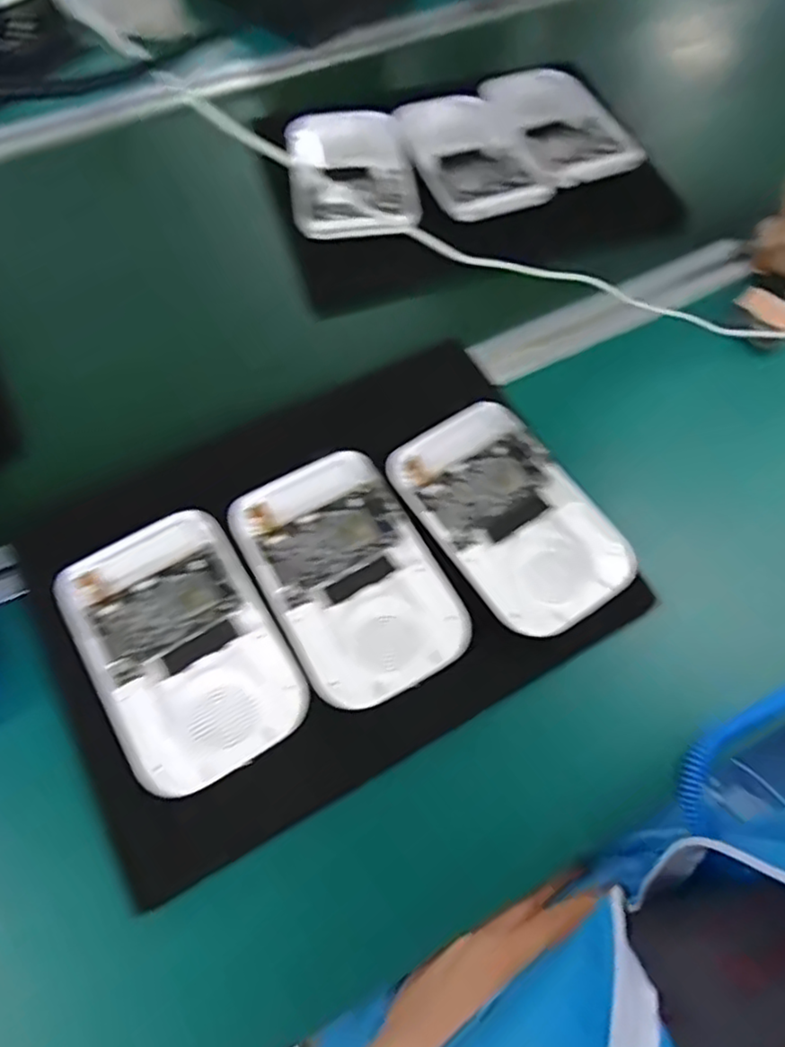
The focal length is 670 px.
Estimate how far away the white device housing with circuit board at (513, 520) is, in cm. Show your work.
Edge pixels: (438, 424), (592, 614)
Physical size ≈ 16.2 cm
Size in the image = sqrt((592 - 438)^2 + (614 - 424)^2) = 245 px
Depth = focal length * physical size / size in the image = 670 * 16.2 / 245 = 44.3 cm
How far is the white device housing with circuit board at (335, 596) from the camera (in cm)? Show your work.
Edge pixels: (294, 470), (411, 688)
Physical size ≈ 15.5 cm
Size in the image = sqrt((411 - 294)^2 + (688 - 470)^2) = 247 px
Depth = focal length * physical size / size in the image = 670 * 15.5 / 247 = 42.0 cm
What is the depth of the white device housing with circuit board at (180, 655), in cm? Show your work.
Edge pixels: (126, 536), (241, 767)
Physical size ≈ 15.2 cm
Size in the image = sqrt((241 - 126)^2 + (767 - 536)^2) = 258 px
Depth = focal length * physical size / size in the image = 670 * 15.2 / 258 = 39.5 cm
